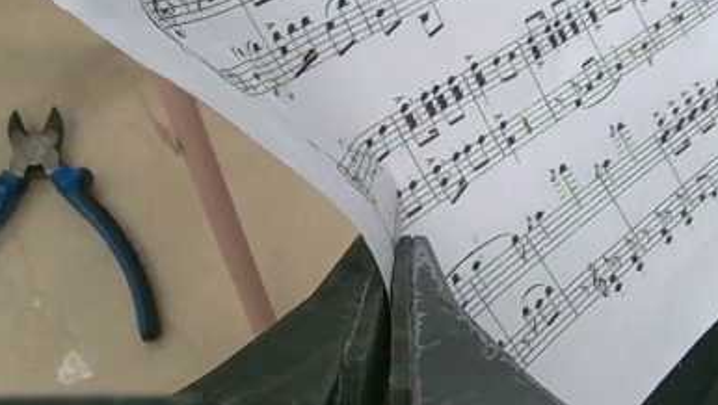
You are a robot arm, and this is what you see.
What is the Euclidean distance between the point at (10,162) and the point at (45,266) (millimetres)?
approx. 62 mm

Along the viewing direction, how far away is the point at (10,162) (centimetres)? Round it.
approx. 47 cm

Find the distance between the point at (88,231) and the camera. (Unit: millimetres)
approx. 473 mm

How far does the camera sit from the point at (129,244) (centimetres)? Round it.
approx. 46 cm

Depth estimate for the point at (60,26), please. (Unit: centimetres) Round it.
approx. 51 cm

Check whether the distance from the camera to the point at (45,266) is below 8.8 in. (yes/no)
no

